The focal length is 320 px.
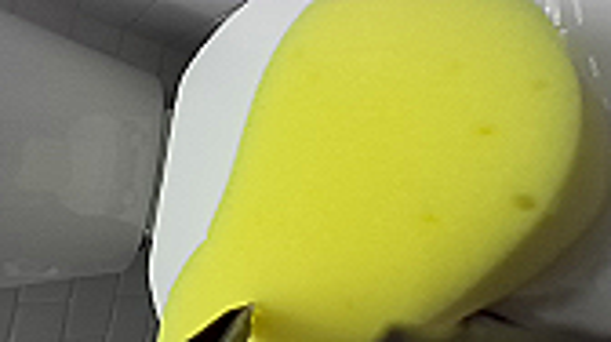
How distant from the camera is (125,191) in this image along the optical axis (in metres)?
0.451

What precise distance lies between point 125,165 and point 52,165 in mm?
82

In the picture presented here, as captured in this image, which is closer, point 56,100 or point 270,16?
point 270,16

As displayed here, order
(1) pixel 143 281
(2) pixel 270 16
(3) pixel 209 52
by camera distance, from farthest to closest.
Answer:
(1) pixel 143 281, (3) pixel 209 52, (2) pixel 270 16

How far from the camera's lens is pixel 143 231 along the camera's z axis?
19.05 inches

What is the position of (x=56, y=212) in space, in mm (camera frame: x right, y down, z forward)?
(-310, 50, 407)

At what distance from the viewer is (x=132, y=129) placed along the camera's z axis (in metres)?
0.445

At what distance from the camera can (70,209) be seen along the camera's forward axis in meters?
0.416

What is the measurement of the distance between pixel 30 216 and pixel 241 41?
345 millimetres

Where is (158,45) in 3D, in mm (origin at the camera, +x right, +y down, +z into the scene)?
(-266, -246, 606)

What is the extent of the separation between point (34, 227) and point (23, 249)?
0.035 meters

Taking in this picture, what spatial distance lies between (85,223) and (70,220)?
1.8cm

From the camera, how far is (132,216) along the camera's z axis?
0.466 meters

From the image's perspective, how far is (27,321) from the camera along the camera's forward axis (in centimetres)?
54.7

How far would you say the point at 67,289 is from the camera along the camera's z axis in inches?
22.60

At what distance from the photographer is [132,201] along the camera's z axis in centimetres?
46.1

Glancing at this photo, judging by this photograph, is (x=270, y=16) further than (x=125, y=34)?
No

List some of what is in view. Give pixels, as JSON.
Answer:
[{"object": "sponge", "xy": [390, 165]}]
